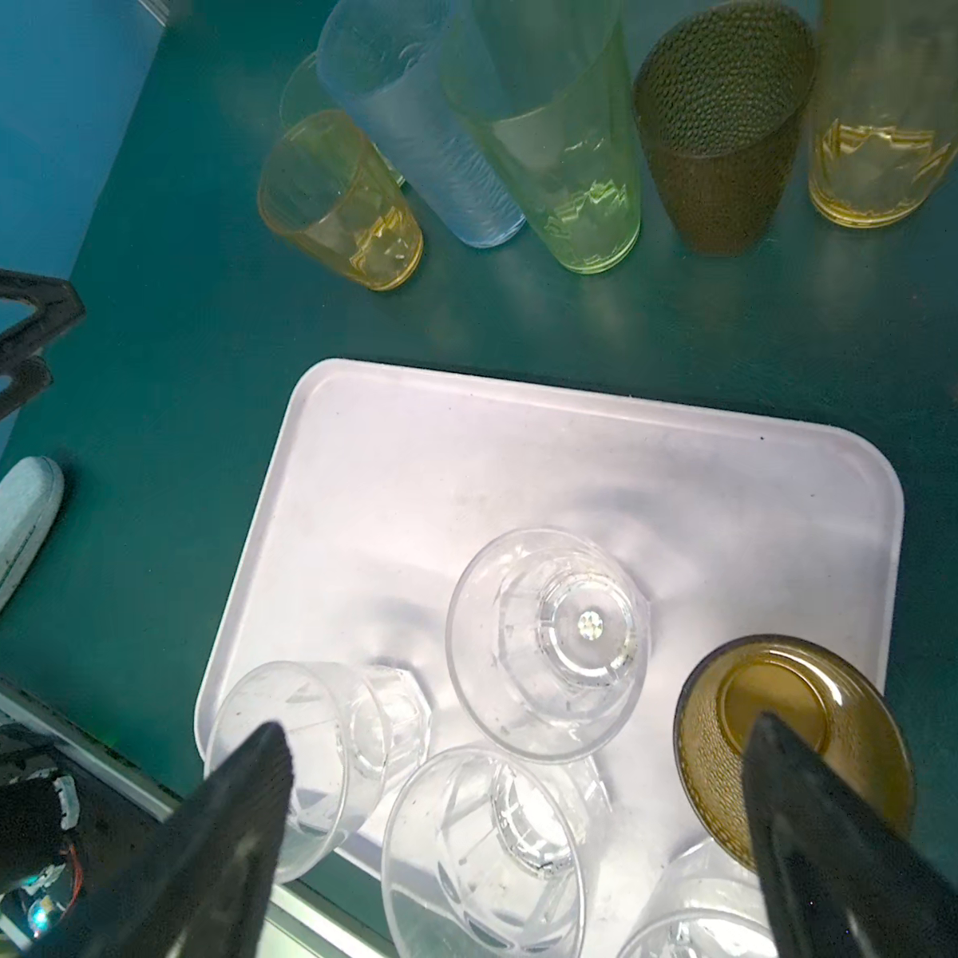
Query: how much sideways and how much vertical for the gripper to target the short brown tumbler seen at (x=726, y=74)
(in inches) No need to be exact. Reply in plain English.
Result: Adjust 4 inches to the right and 5 inches up.
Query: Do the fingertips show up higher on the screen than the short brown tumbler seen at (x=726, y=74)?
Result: No.
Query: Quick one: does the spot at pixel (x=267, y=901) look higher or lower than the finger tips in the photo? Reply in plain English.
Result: In the photo, the spot at pixel (x=267, y=901) appears lower than the finger tips.
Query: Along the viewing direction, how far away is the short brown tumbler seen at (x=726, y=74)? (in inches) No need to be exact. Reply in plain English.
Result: Depth: 10 inches.
